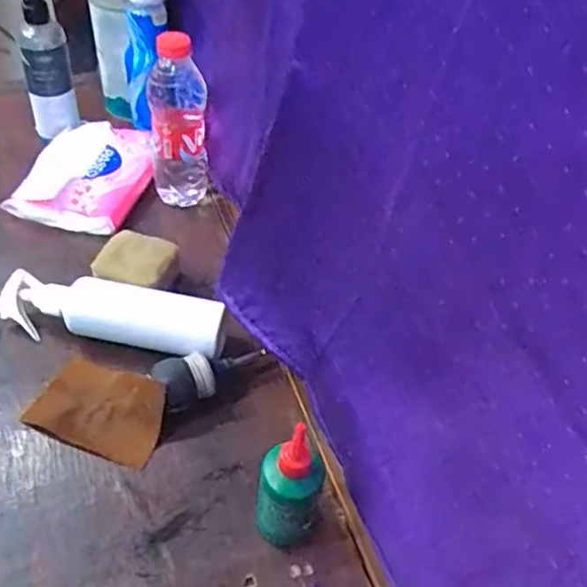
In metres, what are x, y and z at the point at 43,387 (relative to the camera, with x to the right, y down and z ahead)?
(-0.205, 0.077, 0.533)

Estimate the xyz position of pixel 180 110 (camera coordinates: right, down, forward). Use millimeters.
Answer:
(-114, -184, 653)

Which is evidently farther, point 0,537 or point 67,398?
point 67,398

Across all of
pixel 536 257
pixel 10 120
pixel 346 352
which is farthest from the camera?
pixel 10 120

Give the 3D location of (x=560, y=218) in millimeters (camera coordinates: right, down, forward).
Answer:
(98, -28, 239)

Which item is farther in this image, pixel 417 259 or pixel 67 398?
pixel 67 398

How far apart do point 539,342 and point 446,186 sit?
89mm

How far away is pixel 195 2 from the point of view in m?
0.629

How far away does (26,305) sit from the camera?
1.864ft

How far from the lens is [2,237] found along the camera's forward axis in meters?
0.674

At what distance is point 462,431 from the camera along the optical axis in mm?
336

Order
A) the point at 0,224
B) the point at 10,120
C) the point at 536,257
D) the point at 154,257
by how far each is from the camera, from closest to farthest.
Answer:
the point at 536,257 < the point at 154,257 < the point at 0,224 < the point at 10,120

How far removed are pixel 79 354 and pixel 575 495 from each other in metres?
0.420

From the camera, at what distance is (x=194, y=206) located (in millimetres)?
710

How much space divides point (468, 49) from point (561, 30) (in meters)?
0.054

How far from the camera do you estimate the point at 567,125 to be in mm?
231

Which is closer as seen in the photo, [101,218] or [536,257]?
[536,257]

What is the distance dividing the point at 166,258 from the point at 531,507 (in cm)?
39.9

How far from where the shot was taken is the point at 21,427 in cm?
50.4

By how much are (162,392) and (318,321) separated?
135mm

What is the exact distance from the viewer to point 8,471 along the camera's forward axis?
0.482 meters

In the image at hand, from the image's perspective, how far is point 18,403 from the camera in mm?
519

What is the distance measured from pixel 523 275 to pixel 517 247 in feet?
0.039
